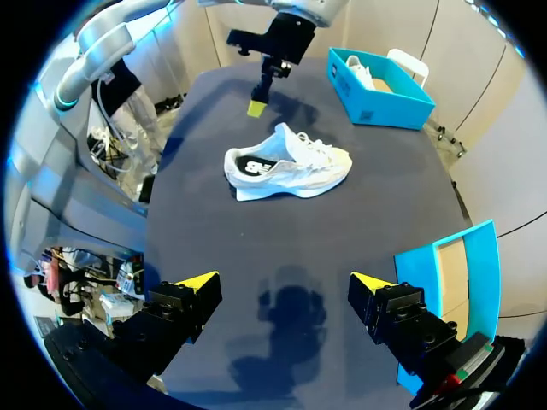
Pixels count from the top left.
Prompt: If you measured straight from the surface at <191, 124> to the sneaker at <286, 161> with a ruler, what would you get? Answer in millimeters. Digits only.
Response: 466

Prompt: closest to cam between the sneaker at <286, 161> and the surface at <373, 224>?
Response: sneaker at <286, 161>

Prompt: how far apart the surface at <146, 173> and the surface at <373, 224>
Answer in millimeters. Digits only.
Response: 1946

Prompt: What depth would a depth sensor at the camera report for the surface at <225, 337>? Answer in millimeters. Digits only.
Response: 307

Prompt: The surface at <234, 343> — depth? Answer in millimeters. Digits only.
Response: 302

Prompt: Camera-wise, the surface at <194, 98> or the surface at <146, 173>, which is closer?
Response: surface at <194, 98>

